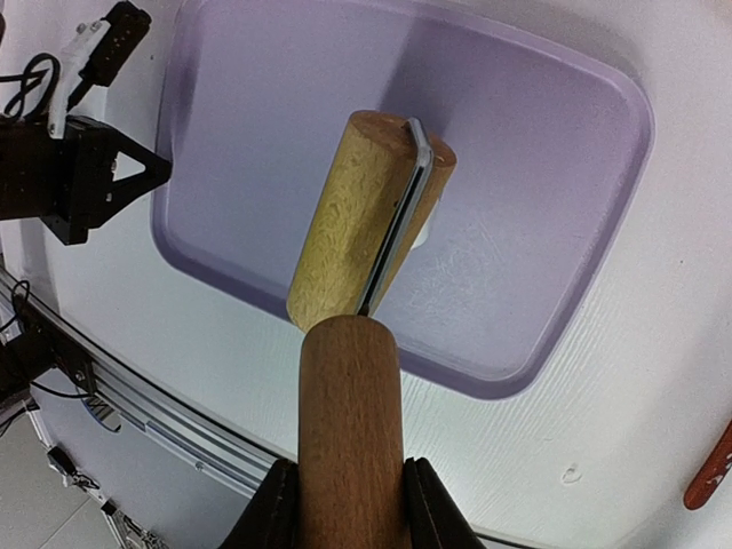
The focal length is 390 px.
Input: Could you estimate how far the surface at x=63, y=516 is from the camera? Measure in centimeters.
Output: 113.4 cm.
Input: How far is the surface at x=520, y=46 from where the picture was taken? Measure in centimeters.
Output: 17.7 cm.
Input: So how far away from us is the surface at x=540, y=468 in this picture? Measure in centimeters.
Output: 27.2 cm.
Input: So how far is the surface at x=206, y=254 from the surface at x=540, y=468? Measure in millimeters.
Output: 319 mm.
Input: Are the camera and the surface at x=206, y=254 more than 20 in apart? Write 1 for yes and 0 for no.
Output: 0
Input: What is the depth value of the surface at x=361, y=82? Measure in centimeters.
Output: 21.1 cm.
